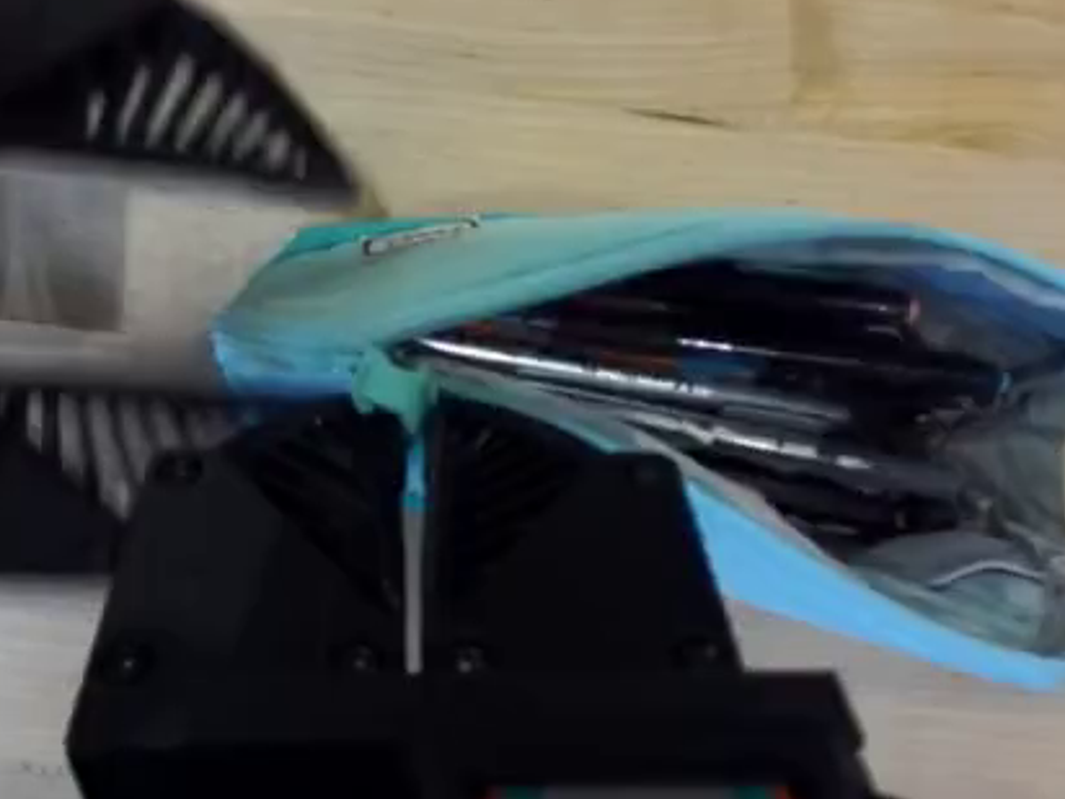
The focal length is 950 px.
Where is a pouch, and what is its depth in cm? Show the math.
Position in the image: (970, 598)
Opposite edges: (292, 242), (1064, 484)
Apparent size = √((1064 - 292)² + (484 - 242)²) = 809 px
Real size ≈ 22.0 cm
Distance from the camera = focal length × real size / apparent size = 950 × 22.0 / 809 = 25.8 cm
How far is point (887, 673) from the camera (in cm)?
29.9
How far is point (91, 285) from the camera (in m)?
0.30
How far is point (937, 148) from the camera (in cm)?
30.3
